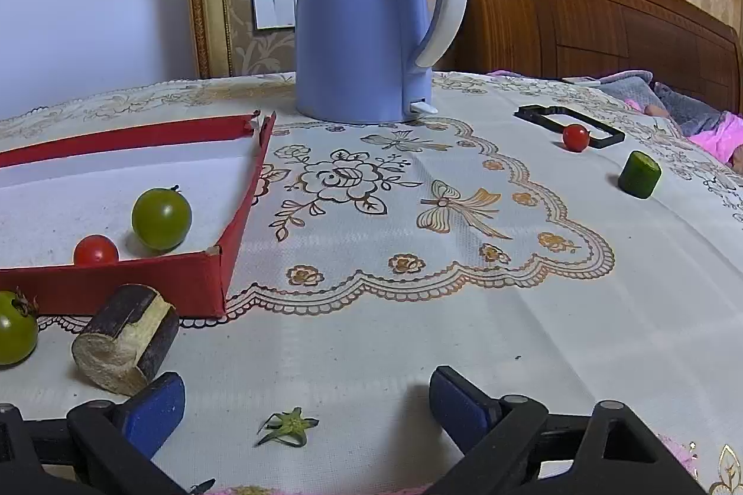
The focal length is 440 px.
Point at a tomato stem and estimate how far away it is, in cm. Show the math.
Position in the image: (288, 425)
Edges: (261, 426), (312, 427)
Span in pixels = sqrt((312 - 261)^2 + (427 - 426)^2) = 51 px
True span: about 1.8 cm
Depth = focal length * true span / span in pixels = 440 * 1.8 / 51 = 15.5 cm
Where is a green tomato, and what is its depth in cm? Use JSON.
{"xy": [3, 327], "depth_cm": 16.0}
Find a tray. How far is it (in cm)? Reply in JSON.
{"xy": [75, 286], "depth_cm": 18.1}
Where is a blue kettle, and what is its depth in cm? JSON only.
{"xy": [372, 9], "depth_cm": 34.6}
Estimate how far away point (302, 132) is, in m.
0.39
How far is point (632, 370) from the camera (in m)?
0.15
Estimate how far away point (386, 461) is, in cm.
13.2
